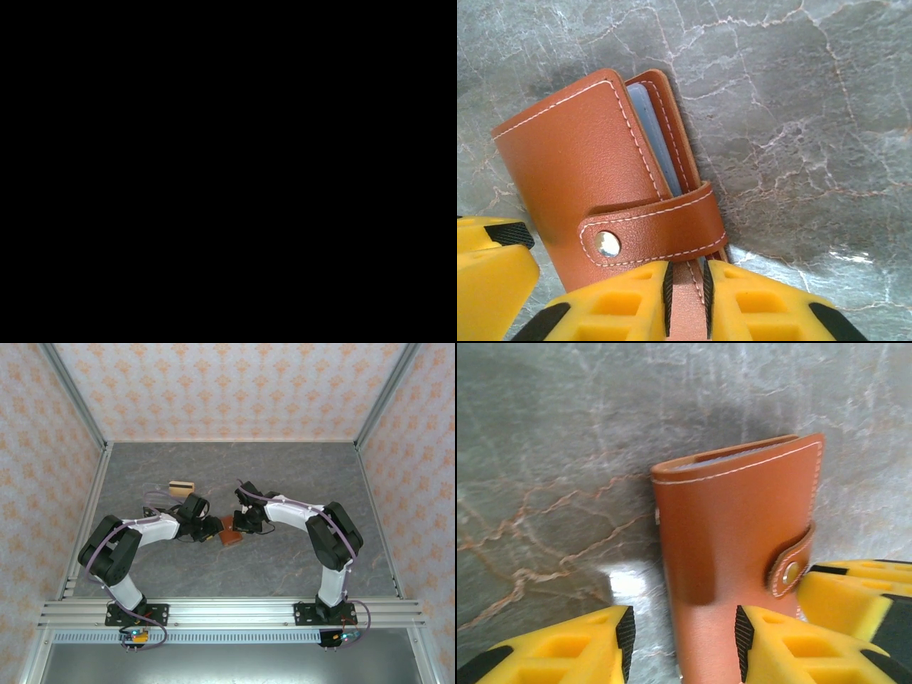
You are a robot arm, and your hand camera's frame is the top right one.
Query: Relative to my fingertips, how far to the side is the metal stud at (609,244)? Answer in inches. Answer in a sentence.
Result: To be in line with the metal stud at (609,244), the fingertips should slide 1.1 in left.
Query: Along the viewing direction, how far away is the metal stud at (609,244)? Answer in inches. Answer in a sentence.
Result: In camera coordinates, the metal stud at (609,244) has a depth of 3.7 in.
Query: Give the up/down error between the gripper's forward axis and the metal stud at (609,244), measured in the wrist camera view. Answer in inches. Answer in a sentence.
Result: For the arm to point straight at the metal stud at (609,244), its up/down shift in the gripper's own frame is 0.3 in up.
